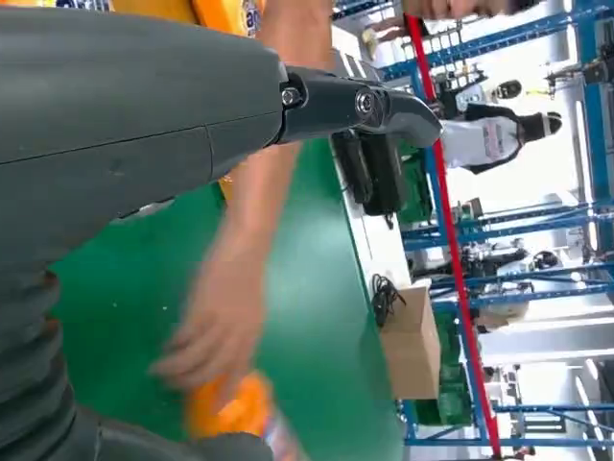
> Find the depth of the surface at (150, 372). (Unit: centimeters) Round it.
39 centimeters
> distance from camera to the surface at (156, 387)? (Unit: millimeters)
390 millimeters
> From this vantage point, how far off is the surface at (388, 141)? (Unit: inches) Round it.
41 inches
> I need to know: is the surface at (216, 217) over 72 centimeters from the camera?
no
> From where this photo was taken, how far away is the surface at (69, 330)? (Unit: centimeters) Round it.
33 centimeters
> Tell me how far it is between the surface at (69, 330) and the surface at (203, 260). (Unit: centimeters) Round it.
17 centimeters
